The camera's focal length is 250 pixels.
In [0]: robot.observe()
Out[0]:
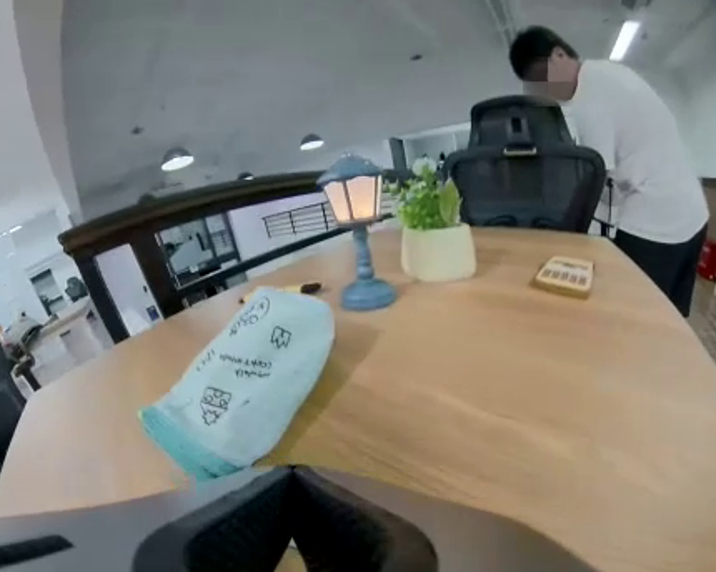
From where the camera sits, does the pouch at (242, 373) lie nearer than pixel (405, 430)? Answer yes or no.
no
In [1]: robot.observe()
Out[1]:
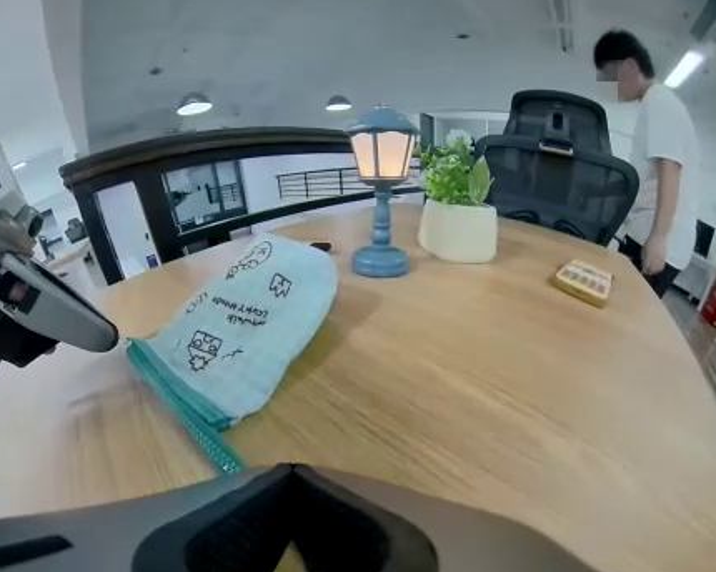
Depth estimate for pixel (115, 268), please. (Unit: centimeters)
40.7cm
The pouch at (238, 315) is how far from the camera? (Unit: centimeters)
16.6cm
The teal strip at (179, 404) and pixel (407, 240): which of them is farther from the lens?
pixel (407, 240)
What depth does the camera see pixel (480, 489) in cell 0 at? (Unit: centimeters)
9.7cm
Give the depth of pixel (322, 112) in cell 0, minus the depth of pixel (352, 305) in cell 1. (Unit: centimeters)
482.7cm
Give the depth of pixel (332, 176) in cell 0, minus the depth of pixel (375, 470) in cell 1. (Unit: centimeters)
18.0cm
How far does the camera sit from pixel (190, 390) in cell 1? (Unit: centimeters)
12.4cm
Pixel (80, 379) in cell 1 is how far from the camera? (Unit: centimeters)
12.3cm
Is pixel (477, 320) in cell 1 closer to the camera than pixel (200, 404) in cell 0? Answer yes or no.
no
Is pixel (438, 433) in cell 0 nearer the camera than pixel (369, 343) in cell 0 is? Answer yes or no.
yes
